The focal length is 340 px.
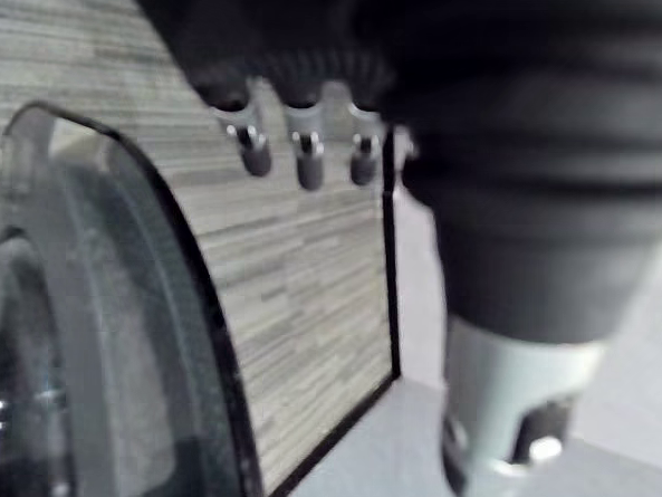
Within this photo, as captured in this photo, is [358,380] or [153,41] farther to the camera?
[358,380]

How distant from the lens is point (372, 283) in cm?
128.6

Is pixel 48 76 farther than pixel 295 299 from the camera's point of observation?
No

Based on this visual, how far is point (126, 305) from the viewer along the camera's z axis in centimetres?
9.9

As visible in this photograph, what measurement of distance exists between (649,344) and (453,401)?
1212 millimetres

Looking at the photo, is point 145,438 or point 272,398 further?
point 272,398

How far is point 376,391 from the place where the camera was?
4.376 ft

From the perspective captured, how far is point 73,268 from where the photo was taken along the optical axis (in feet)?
0.370

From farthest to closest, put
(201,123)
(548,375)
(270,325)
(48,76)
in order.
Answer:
(270,325), (201,123), (48,76), (548,375)

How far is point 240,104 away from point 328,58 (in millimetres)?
71

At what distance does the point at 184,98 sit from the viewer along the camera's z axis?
67.5 centimetres

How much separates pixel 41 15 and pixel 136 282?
2.122ft

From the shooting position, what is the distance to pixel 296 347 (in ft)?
3.224

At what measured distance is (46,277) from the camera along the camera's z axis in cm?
12.6

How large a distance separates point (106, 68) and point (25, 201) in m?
0.557

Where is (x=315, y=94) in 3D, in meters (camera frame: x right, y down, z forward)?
(-0.005, -0.052, 0.114)

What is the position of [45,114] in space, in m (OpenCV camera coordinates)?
(-0.126, -0.059, 0.153)

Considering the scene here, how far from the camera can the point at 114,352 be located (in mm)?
96

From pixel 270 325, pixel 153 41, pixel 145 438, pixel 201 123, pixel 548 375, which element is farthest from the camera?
pixel 270 325

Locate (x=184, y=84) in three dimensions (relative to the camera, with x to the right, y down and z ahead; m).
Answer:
(-0.285, -0.321, 0.672)

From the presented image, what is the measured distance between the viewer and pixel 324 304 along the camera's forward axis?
106.5 cm

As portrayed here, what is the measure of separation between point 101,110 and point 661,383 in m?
1.487

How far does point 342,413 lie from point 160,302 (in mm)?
1246
